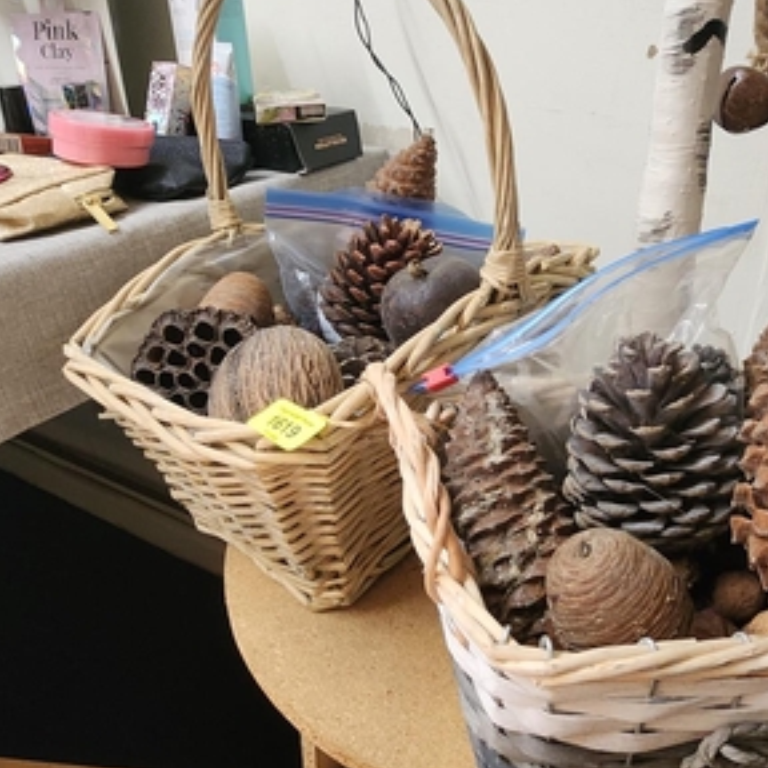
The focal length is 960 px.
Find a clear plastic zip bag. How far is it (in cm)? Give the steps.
Position in the image: (601, 329)
Opposite edges: (417, 393), (756, 225)
Size in the image = sqrt((756 - 417)^2 + (393 - 225)^2) = 378 px
Actual size ≈ 21.9 cm
Distance = focal length * actual size / size in the image = 960 * 21.9 / 378 = 55.6 cm
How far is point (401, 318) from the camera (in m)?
0.639
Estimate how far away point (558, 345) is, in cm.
55.7
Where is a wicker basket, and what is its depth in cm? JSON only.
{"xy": [353, 454], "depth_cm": 55.0}
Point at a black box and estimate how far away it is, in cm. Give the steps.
Position in the image: (305, 142)
Opposite edges: (249, 145), (361, 137)
Size in the image = sqrt((361 - 249)^2 + (145 - 137)^2) = 112 px
Actual size ≈ 10.7 cm
Distance = focal length * actual size / size in the image = 960 * 10.7 / 112 = 91.7 cm
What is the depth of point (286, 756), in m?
1.059
